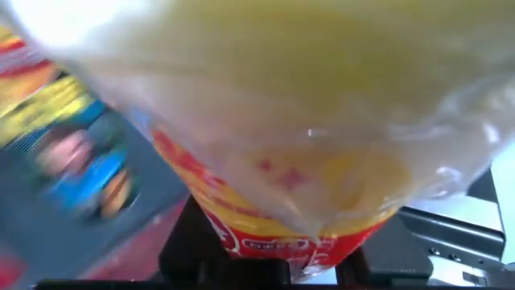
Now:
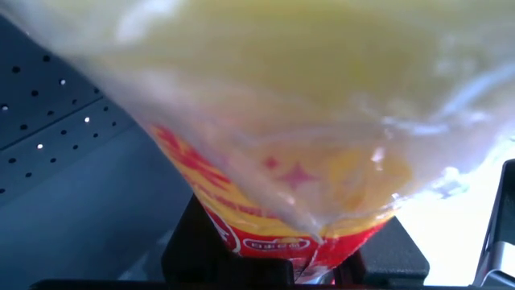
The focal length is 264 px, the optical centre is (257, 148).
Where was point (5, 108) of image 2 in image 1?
out of view
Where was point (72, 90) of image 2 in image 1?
out of view
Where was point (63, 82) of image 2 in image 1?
out of view
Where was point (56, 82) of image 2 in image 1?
out of view
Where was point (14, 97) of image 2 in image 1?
out of view
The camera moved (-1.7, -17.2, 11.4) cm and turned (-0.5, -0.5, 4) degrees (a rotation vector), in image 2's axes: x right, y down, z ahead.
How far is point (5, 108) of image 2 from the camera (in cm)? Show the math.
Same point in image 1: out of view, so can't triangulate
Estimated depth ≈ 23.3 cm
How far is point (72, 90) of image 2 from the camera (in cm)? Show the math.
Same point in image 1: out of view, so can't triangulate
Estimated depth ≈ 26.8 cm
